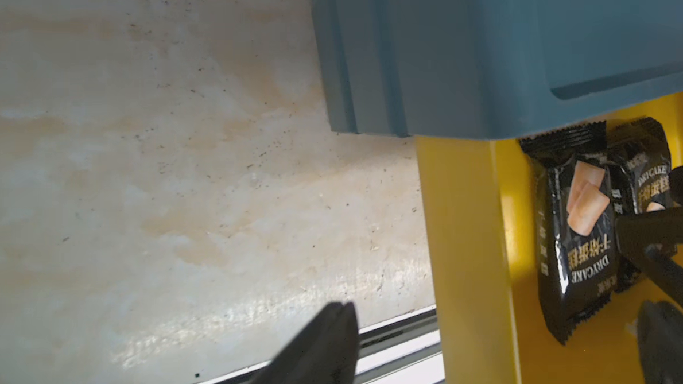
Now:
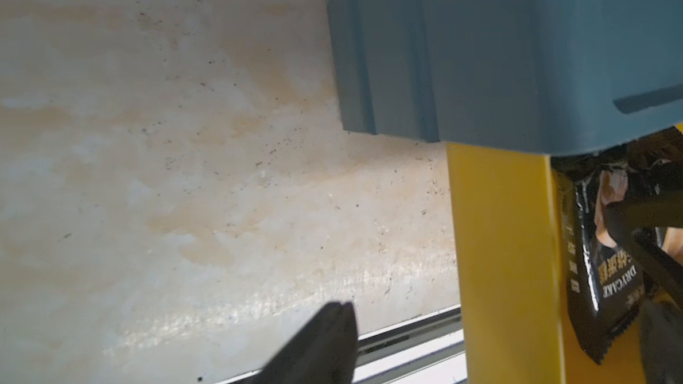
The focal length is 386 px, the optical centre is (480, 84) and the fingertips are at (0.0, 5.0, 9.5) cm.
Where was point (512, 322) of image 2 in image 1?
[479, 306]
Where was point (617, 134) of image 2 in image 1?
[556, 119]
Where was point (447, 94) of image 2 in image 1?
[412, 90]
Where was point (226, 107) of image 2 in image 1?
[217, 112]
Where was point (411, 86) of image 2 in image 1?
[381, 84]
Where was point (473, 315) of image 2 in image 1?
[445, 303]
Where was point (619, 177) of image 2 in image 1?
[597, 168]
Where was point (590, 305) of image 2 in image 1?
[558, 288]
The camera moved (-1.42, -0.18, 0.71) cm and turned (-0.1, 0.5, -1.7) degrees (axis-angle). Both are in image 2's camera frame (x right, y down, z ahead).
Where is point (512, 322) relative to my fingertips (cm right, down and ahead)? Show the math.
Match in image 1: (479, 306)
Lens distortion: small
With the camera's turn undone = (479, 306) rotated by (0.1, -0.5, 1.7) degrees = (469, 305)
Shift in x = 469 - 512 = -43 px
Pixels from centre = 469 - 480 = -11 px
Depth = (focal length × move right - pixels from centre × move ahead) / shift = (386 × (-1.42) - (-11) × 0.71) / (-43) = (-548.12 - (-7.81)) / (-43) = -540.31 / (-43) = 12.6 cm
Right of the camera ≈ 1.0 cm
Down from the camera ≈ 7.3 cm
Offset = (right, down, depth) - fingertips = (1.0, 7.3, 12.6) - (0.0, 5.0, 9.5) = (1.0, 2.3, 3.1) cm
Between the fingers? no
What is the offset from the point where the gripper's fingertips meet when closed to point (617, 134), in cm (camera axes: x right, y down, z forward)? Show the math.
Match in image 1: (556, 119)
Lens distortion: small
With the camera's turn undone = (556, 119) rotated by (0.1, -0.5, 1.7) degrees = (551, 120)
Shift in x = 551 - 617 = -66 px
Pixels from centre = 551 - 480 = 71 px
Depth = (focal length × move right - pixels from centre × move ahead) / shift = (386 × (-1.42) - 71 × 0.71) / (-66) = (-548.12 - 50.41) / (-66) = -598.53 / (-66) = 9.1 cm
Right of the camera = (x - centre x) × depth / focal length = (617 - 480) × 9.1 / 386 = 3.2 cm
Down from the camera = (y - centre y) × depth / focal length = (134 - 84) × 9.1 / 386 = 1.2 cm
Offset = (right, down, depth) - fingertips = (3.2, 1.2, 9.1) - (0.0, 5.0, 9.5) = (3.2, -3.8, -0.4) cm
Between the fingers? no
